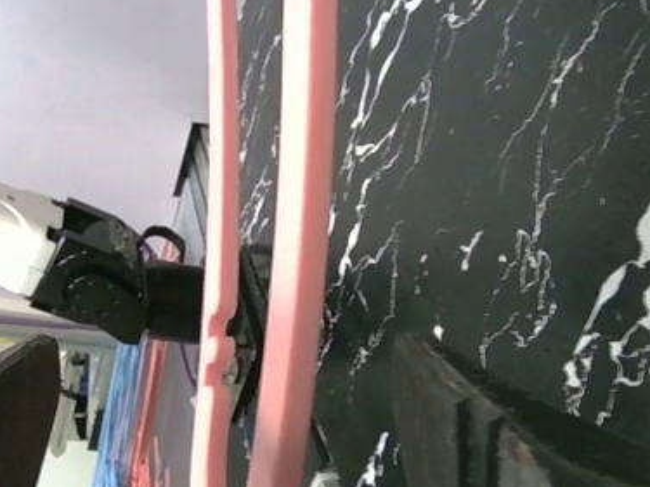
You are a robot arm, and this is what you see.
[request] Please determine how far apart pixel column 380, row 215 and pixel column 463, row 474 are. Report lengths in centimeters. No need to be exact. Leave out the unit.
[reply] 23
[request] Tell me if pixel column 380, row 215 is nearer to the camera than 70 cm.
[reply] Yes.
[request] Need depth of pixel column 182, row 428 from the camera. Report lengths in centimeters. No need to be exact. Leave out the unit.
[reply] 61
